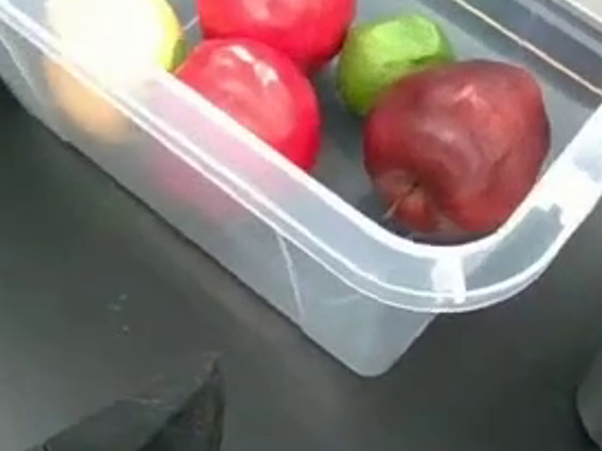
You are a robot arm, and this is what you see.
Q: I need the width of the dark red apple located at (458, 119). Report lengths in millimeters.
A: The dark red apple located at (458, 119) is approximately 74 millimeters in width.
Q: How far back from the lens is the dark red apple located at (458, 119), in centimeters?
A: The dark red apple located at (458, 119) sits 26.7 centimeters from the camera.
